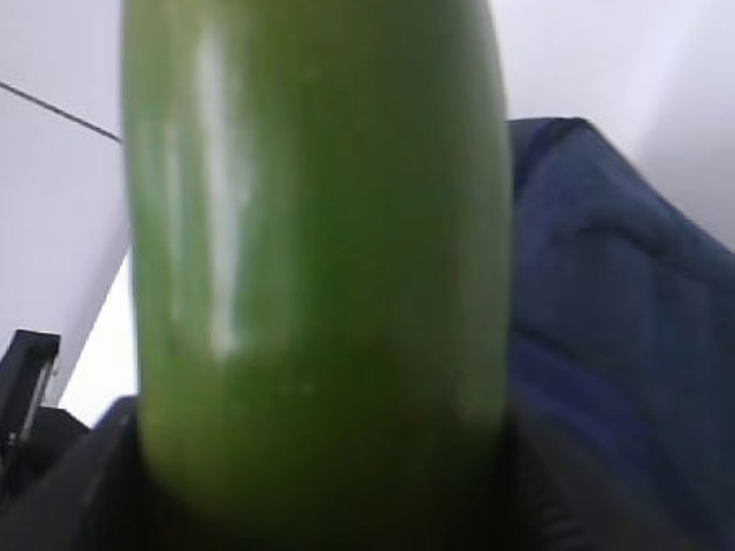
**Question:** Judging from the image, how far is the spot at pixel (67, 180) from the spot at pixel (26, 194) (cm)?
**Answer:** 3.9 cm.

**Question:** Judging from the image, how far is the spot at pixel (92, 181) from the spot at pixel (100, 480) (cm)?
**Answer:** 70.1 cm.

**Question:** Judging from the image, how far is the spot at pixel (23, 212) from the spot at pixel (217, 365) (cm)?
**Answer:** 69.3 cm.

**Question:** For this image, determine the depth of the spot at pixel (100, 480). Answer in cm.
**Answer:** 8.7 cm.

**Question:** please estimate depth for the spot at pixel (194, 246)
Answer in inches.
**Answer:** 3.2 in.

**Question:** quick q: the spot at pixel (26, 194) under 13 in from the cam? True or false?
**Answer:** False.

